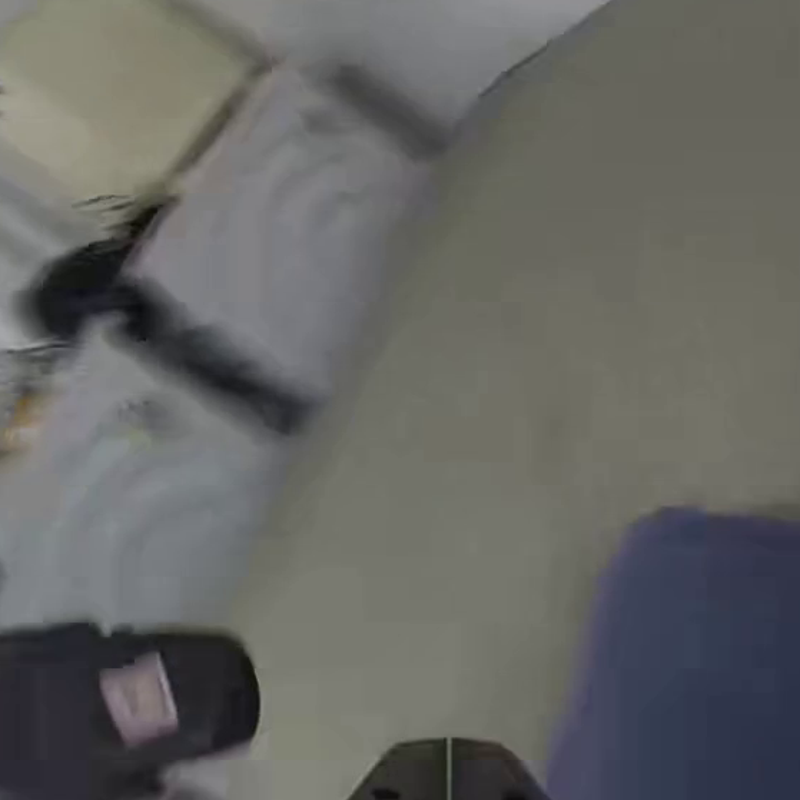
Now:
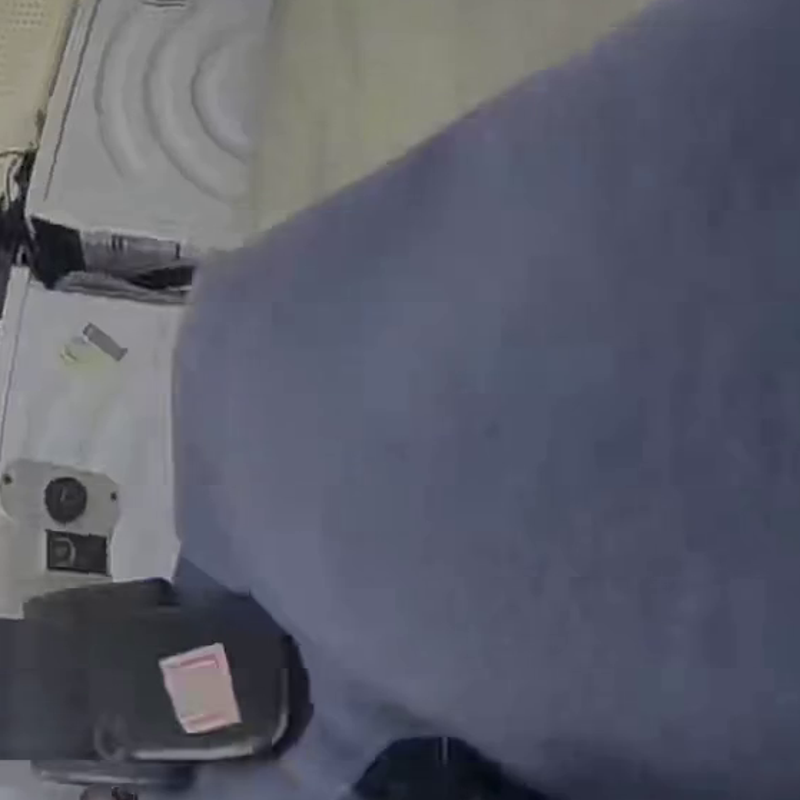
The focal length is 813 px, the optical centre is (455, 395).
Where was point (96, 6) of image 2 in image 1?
[258, 114]
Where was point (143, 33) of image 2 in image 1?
[289, 159]
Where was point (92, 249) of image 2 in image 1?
[170, 327]
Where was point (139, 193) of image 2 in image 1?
[231, 298]
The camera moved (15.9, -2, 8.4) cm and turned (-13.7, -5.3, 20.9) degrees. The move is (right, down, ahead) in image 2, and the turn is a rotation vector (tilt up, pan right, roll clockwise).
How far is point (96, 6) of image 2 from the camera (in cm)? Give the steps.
Match in image 1: (258, 114)
Lens distortion: too large to triangulate
Depth by eye ~ 118.6 cm
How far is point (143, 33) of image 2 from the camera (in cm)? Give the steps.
Match in image 1: (289, 159)
Lens distortion: too large to triangulate
Depth by eye ~ 120.4 cm
